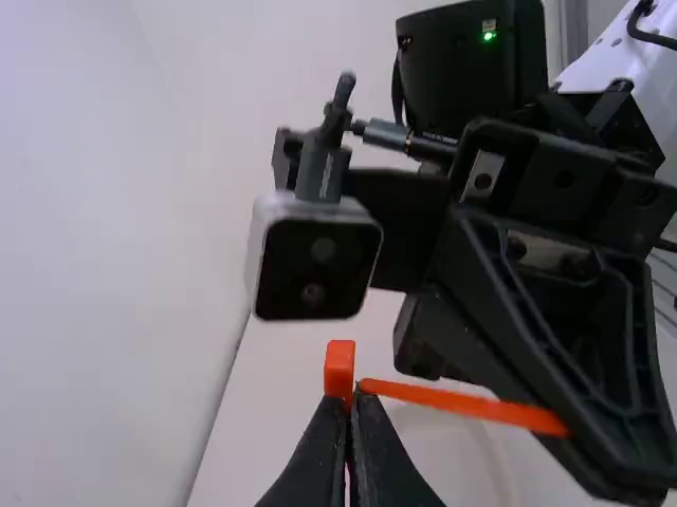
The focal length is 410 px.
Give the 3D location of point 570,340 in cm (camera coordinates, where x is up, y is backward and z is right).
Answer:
(-2.7, -13.2, 7.2)

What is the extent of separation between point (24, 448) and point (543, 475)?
502 mm

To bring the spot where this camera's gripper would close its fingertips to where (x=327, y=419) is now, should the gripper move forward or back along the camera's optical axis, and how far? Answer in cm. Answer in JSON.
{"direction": "back", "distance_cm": 2.1}

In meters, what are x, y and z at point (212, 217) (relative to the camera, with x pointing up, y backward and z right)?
(0.087, -0.890, -0.292)

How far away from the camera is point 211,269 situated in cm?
82.0

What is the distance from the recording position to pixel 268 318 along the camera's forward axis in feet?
0.469

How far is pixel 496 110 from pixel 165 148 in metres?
0.714

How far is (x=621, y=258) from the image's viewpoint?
5.14 inches

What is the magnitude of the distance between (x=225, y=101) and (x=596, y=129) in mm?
774

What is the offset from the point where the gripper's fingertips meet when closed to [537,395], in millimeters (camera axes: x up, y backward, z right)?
(2, -1, 44)

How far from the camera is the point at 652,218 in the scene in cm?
13.1

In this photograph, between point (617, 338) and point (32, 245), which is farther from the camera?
point (32, 245)

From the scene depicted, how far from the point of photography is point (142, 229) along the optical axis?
62.8 centimetres

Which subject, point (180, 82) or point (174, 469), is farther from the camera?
point (180, 82)

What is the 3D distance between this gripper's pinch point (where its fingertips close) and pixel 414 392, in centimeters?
1.6

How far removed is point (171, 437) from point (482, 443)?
408 millimetres

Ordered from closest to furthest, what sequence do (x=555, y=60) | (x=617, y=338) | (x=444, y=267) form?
(x=617, y=338)
(x=444, y=267)
(x=555, y=60)

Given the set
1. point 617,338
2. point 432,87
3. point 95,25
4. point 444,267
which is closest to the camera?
point 617,338

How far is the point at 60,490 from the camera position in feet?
1.270

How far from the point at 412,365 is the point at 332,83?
780 millimetres

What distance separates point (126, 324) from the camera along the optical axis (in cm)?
53.7

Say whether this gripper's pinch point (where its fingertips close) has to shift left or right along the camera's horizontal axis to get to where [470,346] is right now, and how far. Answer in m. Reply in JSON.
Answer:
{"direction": "right", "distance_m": 0.034}

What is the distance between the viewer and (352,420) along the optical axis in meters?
0.078

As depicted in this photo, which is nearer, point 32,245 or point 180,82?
point 32,245

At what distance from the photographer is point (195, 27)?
78.1cm

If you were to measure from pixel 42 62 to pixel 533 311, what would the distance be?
63.9cm

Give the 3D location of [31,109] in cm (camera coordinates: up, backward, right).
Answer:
(17.0, -46.9, -36.3)
